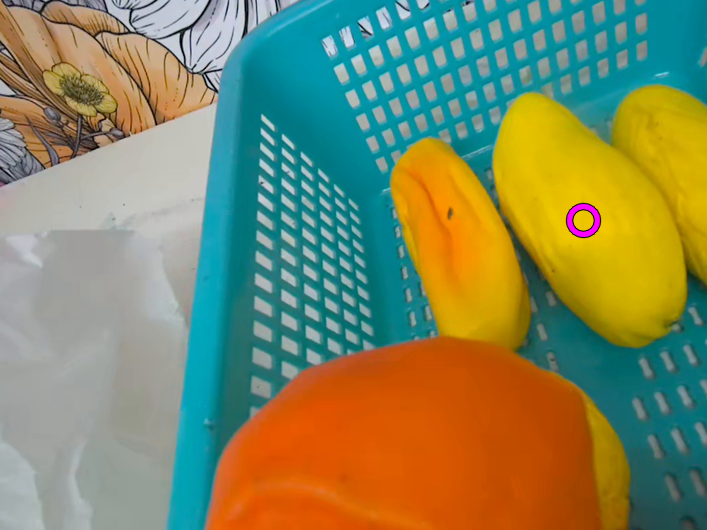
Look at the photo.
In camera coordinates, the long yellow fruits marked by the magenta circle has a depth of 0.181 metres.
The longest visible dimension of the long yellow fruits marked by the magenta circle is 0.114 metres.
